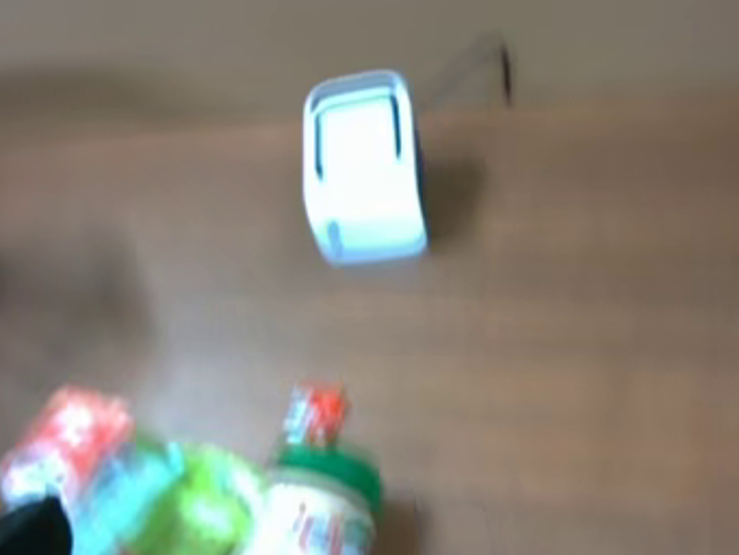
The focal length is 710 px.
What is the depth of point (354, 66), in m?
0.68
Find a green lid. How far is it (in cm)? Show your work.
Position in the image: (330, 462)
Edges: (288, 447), (382, 491)
Span in pixels = √((382 - 288)² + (491 - 447)²) = 104 px
Actual span ≈ 5.8 cm
Depth = focal length × actual span / span in pixels = 710 × 5.8 / 104 = 39.6 cm
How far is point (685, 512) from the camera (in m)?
0.39
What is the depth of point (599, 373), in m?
0.46
